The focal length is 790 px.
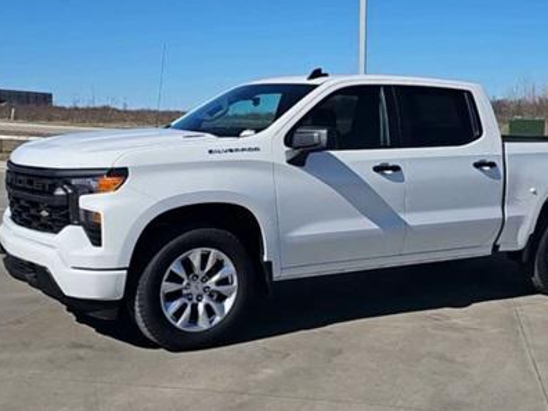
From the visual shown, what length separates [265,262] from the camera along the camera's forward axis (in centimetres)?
574

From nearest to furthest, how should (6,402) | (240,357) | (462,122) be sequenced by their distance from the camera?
(6,402) < (240,357) < (462,122)

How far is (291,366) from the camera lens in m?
5.22

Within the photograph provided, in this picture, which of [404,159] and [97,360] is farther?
[404,159]

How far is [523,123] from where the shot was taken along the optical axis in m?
31.2

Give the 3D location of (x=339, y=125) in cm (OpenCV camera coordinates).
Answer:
(52, -63, 618)

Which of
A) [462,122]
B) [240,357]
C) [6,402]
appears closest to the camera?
[6,402]

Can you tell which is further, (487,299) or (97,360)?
(487,299)

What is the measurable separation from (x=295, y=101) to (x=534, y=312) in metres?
2.83

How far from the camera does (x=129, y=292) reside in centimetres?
538

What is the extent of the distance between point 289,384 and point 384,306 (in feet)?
7.20

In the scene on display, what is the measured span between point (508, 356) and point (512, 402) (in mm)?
922

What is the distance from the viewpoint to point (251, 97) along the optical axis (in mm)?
6576

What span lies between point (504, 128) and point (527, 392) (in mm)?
36908

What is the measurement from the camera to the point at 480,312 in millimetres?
6746

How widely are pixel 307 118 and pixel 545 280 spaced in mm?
2988

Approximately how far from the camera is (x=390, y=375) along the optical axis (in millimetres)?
5034

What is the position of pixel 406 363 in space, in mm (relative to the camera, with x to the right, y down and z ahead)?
(898, 1072, 5293)

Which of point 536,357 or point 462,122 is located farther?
point 462,122

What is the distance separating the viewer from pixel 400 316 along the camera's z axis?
6541 mm

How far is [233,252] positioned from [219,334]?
1.93 ft

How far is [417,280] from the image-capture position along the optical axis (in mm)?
8015

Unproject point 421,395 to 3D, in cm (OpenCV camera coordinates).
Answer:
(89, 115, 471)
